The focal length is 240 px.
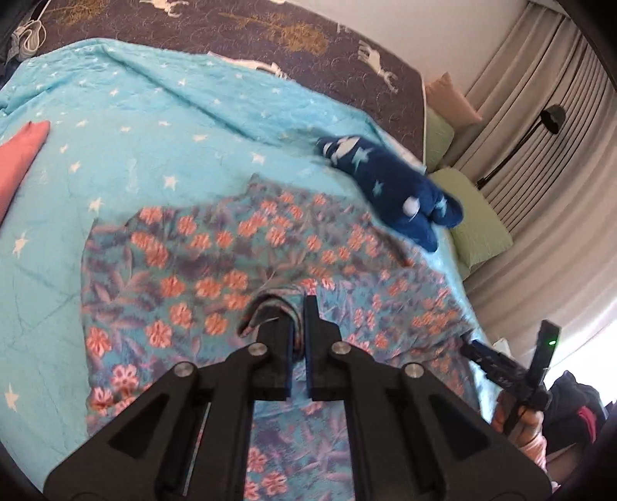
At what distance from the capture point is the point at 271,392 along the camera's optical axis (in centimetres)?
6.5

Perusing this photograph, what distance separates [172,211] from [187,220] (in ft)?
0.05

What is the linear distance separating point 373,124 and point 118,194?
799 millimetres

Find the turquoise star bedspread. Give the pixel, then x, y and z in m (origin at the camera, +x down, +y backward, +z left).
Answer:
(116,127), at (-0.175, -0.244, 0.274)

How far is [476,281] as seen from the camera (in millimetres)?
980

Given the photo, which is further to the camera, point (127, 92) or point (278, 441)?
point (127, 92)

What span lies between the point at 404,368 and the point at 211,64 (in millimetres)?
712

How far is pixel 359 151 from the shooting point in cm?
42.6

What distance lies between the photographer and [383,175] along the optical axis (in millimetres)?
363

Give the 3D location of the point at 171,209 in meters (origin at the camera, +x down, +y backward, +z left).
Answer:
(-0.030, -0.189, 0.113)

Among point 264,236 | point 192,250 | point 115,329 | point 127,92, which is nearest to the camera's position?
point 115,329

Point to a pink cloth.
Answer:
(19, 154)

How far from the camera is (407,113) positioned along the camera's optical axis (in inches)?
33.72

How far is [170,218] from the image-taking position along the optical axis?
182 millimetres

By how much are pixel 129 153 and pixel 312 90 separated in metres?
0.66

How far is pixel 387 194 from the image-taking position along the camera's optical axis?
350mm

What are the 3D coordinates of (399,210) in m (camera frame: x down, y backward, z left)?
(-0.051, -0.338, -0.155)

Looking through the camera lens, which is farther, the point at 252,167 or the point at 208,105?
the point at 208,105

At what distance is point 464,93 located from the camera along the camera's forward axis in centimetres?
100.4
